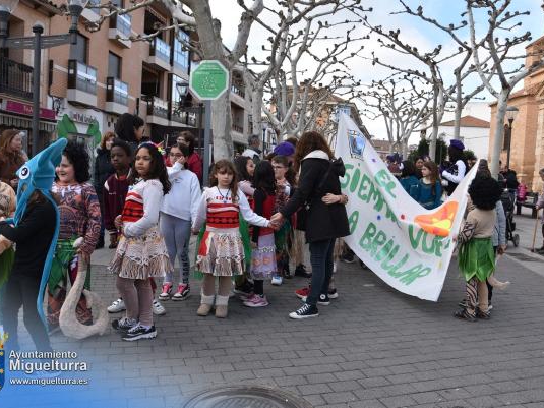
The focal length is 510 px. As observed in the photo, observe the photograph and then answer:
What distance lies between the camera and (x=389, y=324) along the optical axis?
538 centimetres

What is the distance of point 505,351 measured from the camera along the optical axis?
183 inches

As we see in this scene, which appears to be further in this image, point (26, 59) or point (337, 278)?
point (26, 59)

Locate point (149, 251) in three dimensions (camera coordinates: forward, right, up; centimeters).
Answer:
(444, -106, -42)

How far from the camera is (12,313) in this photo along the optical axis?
372 centimetres

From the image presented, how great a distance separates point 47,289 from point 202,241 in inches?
64.4

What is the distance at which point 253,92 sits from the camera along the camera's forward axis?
56.0 feet

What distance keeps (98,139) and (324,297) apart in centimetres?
554

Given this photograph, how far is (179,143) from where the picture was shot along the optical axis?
5.89 meters

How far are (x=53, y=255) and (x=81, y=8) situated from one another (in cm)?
731

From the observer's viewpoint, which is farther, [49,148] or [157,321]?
[157,321]

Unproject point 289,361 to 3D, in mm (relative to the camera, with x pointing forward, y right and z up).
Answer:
(4157, 139, -1277)

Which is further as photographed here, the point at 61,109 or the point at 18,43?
the point at 61,109

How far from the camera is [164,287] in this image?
5869 mm

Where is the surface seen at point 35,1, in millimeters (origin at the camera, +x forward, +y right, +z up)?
(18956, -8867, 7574)

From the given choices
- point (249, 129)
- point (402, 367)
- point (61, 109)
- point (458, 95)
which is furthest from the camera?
point (249, 129)

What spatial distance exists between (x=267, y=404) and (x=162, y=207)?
9.24 feet

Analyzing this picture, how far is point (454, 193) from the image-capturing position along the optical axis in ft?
19.9

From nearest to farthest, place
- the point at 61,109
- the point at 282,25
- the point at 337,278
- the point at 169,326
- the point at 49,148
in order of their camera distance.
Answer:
the point at 49,148, the point at 169,326, the point at 337,278, the point at 282,25, the point at 61,109

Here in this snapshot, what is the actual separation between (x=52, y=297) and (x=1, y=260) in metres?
0.49

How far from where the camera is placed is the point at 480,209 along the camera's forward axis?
18.5 feet

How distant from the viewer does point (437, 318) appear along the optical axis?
563cm

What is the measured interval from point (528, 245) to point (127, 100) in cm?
2199
